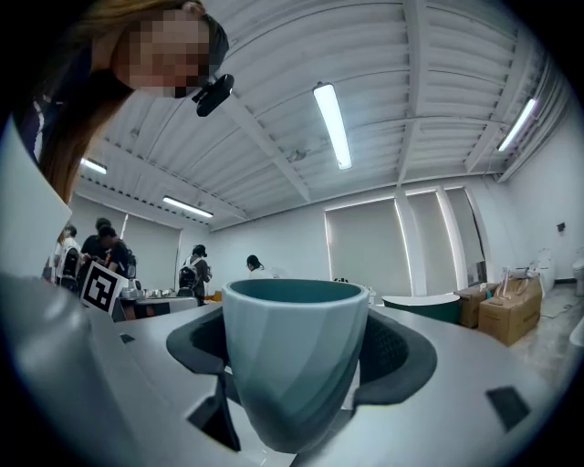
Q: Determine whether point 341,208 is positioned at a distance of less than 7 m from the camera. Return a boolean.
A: true
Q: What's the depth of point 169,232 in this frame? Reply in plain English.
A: Measured from the camera, point 169,232 is 4.03 m away.
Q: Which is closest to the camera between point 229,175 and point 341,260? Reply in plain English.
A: Comparing point 229,175 with point 341,260, the nearer to the camera is point 229,175.
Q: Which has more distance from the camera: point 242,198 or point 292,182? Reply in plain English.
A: Measured from the camera, the farther of point 292,182 and point 242,198 is point 242,198.
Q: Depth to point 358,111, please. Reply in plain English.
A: The range from the camera to point 358,111 is 1.47 m.
